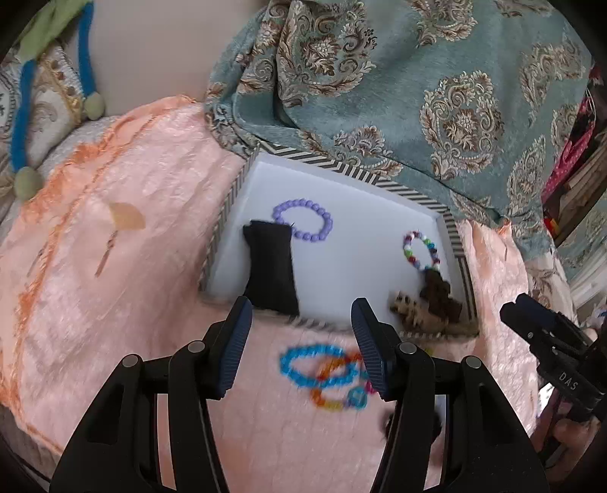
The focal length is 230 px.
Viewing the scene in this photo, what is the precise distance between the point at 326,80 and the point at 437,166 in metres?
0.26

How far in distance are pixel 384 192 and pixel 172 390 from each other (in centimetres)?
36.1

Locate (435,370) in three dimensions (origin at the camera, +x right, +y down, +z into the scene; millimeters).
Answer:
(45, 40, 60)

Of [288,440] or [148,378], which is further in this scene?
[288,440]

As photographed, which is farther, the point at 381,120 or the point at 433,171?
the point at 433,171

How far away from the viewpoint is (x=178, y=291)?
0.628 feet

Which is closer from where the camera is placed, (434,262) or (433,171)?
(434,262)

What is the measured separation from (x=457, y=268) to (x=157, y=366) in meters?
0.37

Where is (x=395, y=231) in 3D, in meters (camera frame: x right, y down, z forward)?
(0.138, -0.025, 0.322)

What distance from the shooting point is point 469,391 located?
0.05 metres

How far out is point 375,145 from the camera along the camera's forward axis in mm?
366

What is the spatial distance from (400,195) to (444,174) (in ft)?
0.49

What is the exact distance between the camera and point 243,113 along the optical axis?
331 mm

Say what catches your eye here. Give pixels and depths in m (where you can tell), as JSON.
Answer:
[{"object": "black pouch", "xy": [271, 265], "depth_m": 0.210}, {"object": "striped-rimmed tray", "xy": [242, 186], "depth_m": 0.270}, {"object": "pink bedcover", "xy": [132, 288], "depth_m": 0.165}, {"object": "blue bead bracelet", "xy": [314, 366]}, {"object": "purple bracelet", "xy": [303, 220]}]

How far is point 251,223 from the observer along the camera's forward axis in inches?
9.43

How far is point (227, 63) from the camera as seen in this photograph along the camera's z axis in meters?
0.28

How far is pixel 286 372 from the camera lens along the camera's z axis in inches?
7.44

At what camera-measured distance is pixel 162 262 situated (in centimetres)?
18.9
